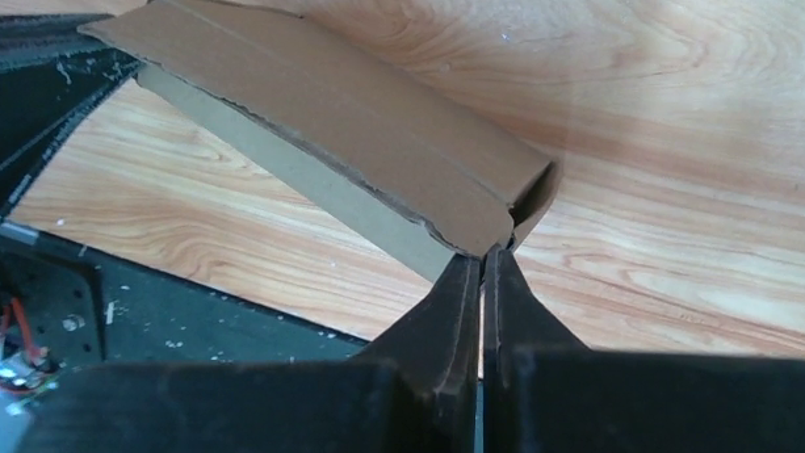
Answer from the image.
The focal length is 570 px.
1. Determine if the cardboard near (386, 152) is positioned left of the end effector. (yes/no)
Yes
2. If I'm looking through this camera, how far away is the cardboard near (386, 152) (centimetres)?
15.5 cm
